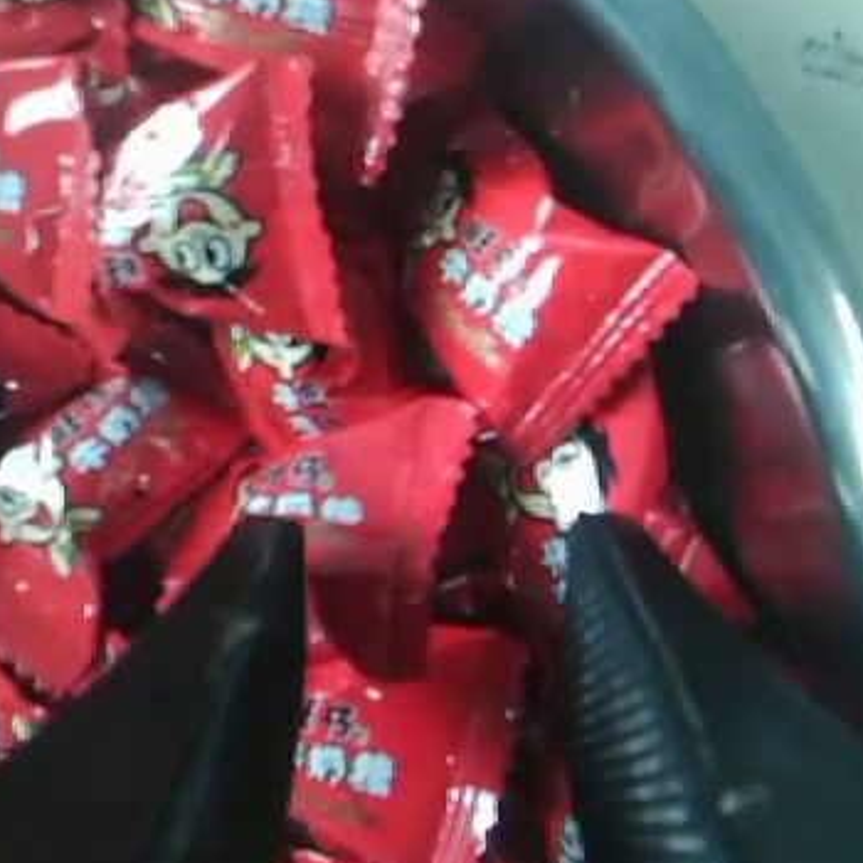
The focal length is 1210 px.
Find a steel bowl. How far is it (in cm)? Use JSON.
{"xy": [620, 80], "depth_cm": 11.8}
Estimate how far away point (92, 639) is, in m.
0.143
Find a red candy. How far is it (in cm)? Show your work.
Pixel: (536, 304)
Edges: (426, 213), (620, 377)
Apparent size = sqrt((620 - 426)**2 + (377 - 213)**2) = 254 px
Physical size ~ 2.9 cm
Depth = focal length * physical size / apparent size = 1210 * 2.9 / 254 = 13.8 cm
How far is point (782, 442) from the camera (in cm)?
12.2
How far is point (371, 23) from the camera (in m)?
0.127
